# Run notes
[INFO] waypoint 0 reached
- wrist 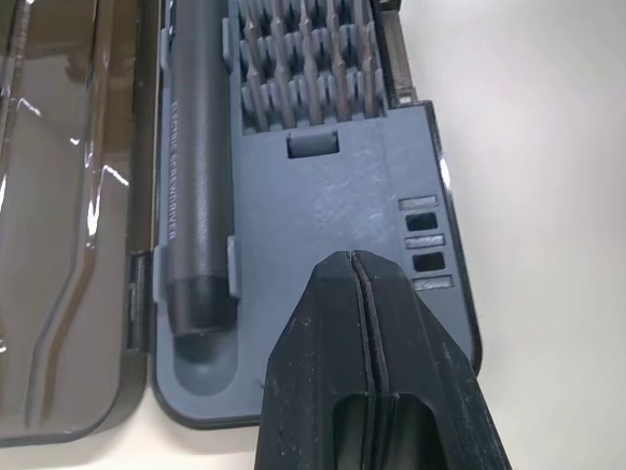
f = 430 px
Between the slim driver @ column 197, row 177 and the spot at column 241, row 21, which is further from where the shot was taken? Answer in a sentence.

Of the spot at column 241, row 21 and the slim driver @ column 197, row 177, the more distant from the viewpoint is the spot at column 241, row 21.

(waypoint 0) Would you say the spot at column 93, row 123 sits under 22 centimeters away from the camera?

Yes

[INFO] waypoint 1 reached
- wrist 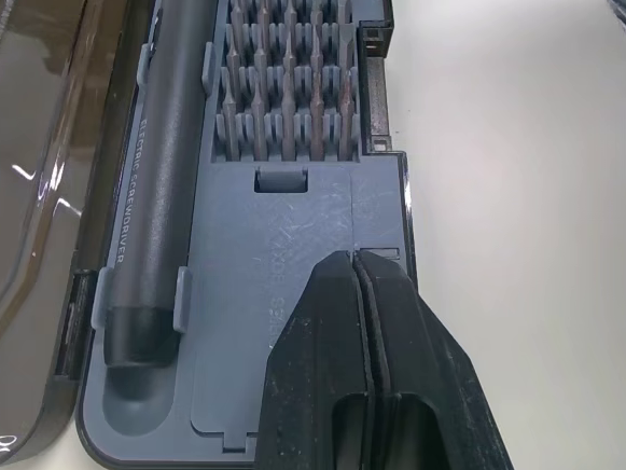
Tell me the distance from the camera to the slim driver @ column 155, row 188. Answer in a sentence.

Relative to the camera, the slim driver @ column 155, row 188 sits at a depth of 10.7 centimeters.

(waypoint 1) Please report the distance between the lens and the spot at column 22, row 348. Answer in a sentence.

In camera coordinates, the spot at column 22, row 348 has a depth of 11.1 centimeters.

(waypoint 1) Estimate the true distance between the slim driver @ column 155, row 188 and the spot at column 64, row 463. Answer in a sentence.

The distance from the slim driver @ column 155, row 188 to the spot at column 64, row 463 is 7.5 centimeters.

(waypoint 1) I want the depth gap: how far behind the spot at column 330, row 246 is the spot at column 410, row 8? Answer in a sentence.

From the viewpoint, the spot at column 410, row 8 is farther than the spot at column 330, row 246 by approximately 5.0 centimeters.

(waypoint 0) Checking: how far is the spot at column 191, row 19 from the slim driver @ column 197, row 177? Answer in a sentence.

Measured point to point, the spot at column 191, row 19 and the slim driver @ column 197, row 177 are 5.2 centimeters apart.

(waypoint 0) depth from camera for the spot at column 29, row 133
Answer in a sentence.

The depth of the spot at column 29, row 133 is 14.4 centimeters.

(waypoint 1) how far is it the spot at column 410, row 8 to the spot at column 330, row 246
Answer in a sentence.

The Euclidean distance from the spot at column 410, row 8 to the spot at column 330, row 246 measures 10.8 centimeters.

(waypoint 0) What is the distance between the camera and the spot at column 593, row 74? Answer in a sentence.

As far as I can tell, the spot at column 593, row 74 is 14.0 centimeters from the camera.

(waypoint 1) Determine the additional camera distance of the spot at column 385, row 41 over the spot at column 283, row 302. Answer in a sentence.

The depth gap between the spot at column 283, row 302 and the farther spot at column 385, row 41 is 2.6 centimeters.

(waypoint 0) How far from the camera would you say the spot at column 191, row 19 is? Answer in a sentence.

The range from the camera to the spot at column 191, row 19 is 12.6 centimeters.

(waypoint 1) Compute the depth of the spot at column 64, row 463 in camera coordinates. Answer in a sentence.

The spot at column 64, row 463 has a depth from the camera of 10.8 centimeters.

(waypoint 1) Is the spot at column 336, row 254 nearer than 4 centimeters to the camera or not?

No

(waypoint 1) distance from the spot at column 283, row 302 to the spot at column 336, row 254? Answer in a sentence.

The 3D distance between the spot at column 283, row 302 and the spot at column 336, row 254 comes to 1.9 centimeters.

